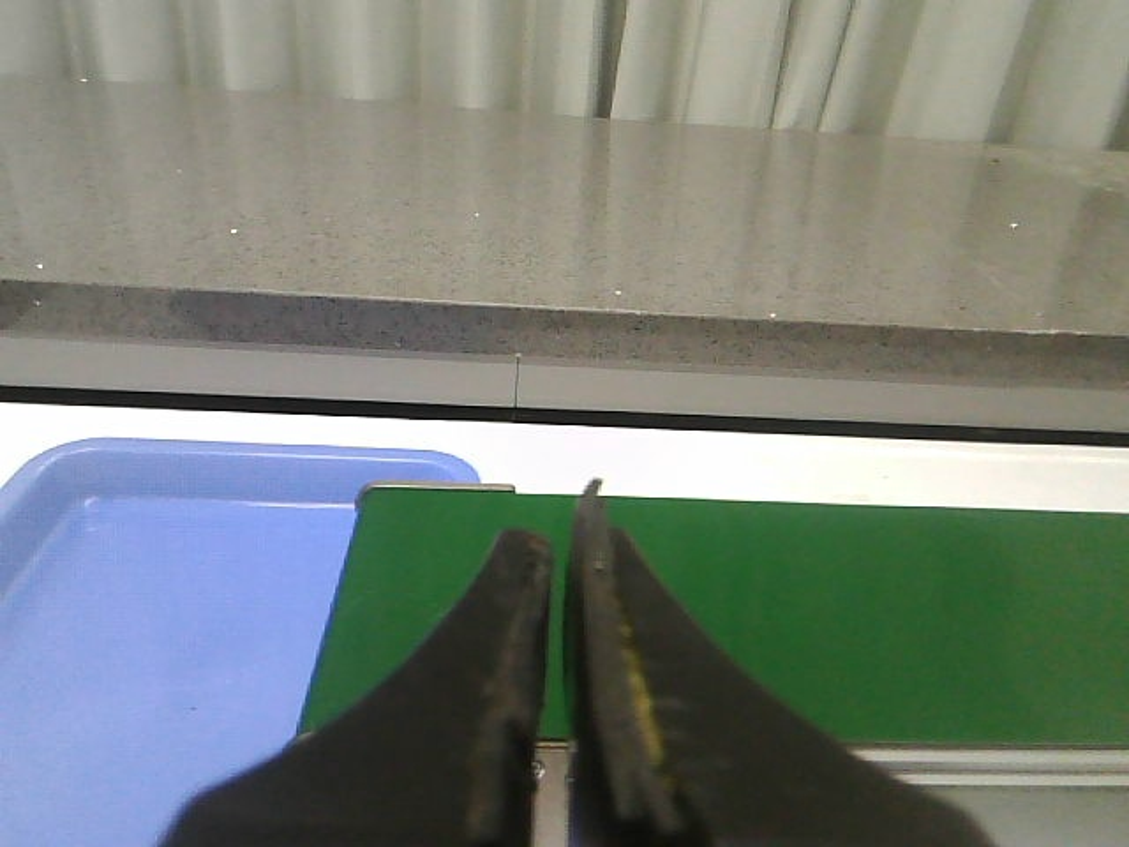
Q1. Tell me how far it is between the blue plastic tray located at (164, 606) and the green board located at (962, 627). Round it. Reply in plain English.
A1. That's roughly 0.39m.

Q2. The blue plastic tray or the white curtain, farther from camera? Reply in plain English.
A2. the white curtain

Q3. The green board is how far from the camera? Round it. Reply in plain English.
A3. 0.38m, roughly.

